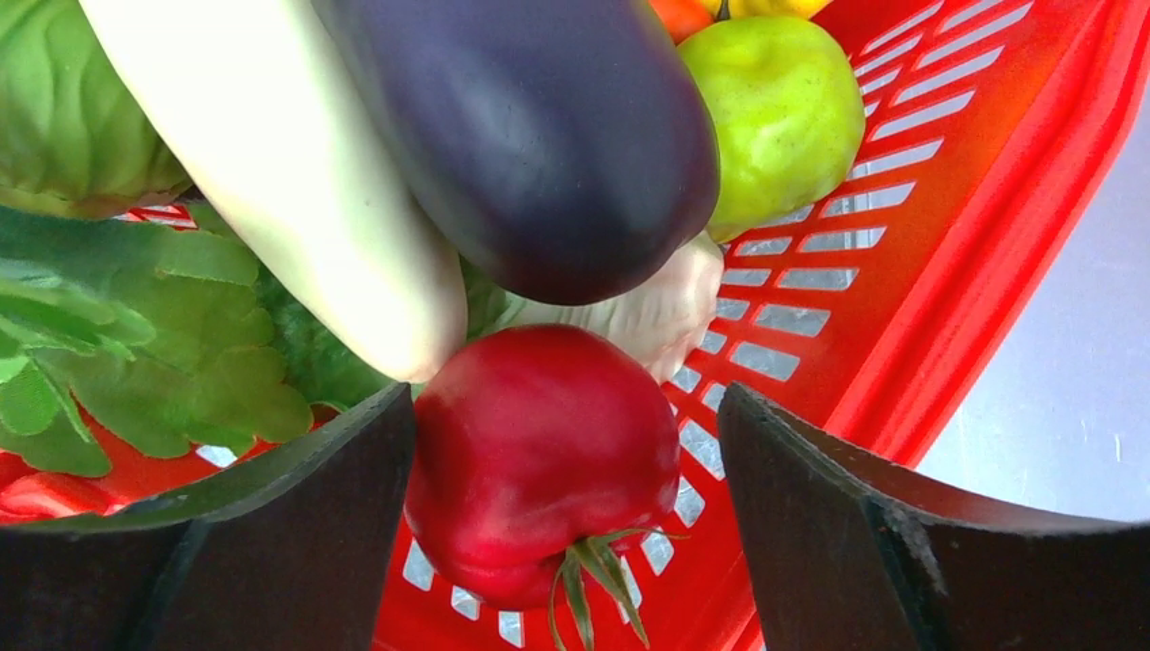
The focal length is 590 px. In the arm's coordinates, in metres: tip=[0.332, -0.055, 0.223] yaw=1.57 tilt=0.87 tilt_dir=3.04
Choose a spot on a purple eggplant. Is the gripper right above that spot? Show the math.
Purple eggplant: at (533, 101)
Going straight down, the gripper lands at: (565, 393)
Gap right in the image ≈ -0.009 m
Gap up in the image ≈ 0.062 m
Image right, in the arm's axes = (cos(yaw), sin(yaw)) = (cos(1.57), sin(1.57)) = (0.001, 1.000)
Image up, in the arm's axes = (-sin(yaw), cos(yaw)) = (-1.000, 0.001)
Move = gap right * image right + gap up * image up = -0.009 * (0.001, 1.000) + 0.062 * (-1.000, 0.001) = (-0.062, -0.009) m
Target = tip + move = (0.332, -0.055) + (-0.062, -0.009) = (0.270, -0.064) m
Length of the move = sqrt((-0.062)^2 + (-0.009)^2) = 0.063 m
Lined up (within 0.02 m)? 0.063 >= 0.02, so no
